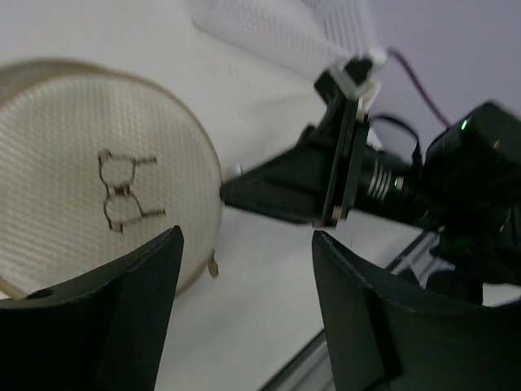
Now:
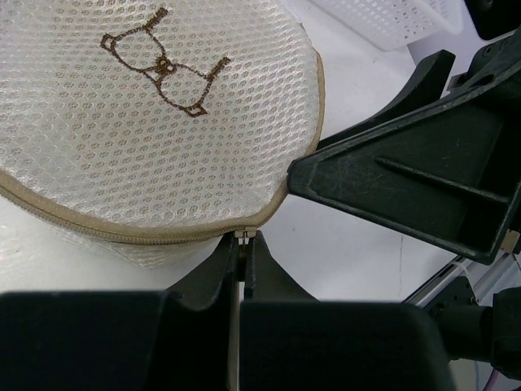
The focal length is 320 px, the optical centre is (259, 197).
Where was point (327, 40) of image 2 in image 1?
[270, 84]
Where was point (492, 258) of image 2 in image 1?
moved
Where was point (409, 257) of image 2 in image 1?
hidden
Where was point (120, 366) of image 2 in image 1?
on the gripper
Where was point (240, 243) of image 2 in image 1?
on the gripper
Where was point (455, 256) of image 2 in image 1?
[401, 252]
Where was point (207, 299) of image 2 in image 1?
on the gripper
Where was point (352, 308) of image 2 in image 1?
on the gripper
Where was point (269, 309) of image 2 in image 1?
on the gripper
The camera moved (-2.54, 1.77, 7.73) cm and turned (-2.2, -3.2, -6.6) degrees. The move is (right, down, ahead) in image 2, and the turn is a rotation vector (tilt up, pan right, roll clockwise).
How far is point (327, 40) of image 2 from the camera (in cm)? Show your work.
In image 1: (270, 84)
Lens distortion: small
Corrected for the turn = (270, 84) rotated by (2.2, 3.2, 6.6) degrees = (302, 73)
Parallax in y = 73 - 40 = 33 px
Pixels from centre = 73 - 197 = -124 px
Depth = (focal length * move down - pixels from centre * move ahead) / parallax = (320 * 1.77 - (-124) * 7.73) / 33 = (566.4 - (-958.52)) / 33 = 1524.92 / 33 = 46.2 cm
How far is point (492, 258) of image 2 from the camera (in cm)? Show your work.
In image 1: it moved, so can't triangulate
Depth by eye ≈ 11.6 cm
